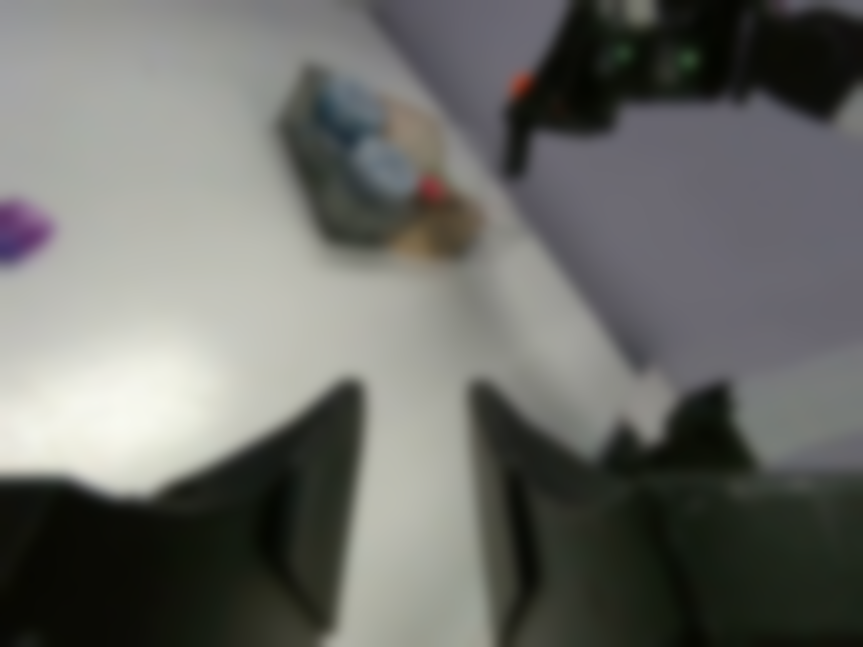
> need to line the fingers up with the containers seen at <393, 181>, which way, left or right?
left
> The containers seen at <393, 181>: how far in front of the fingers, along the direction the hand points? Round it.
12 inches
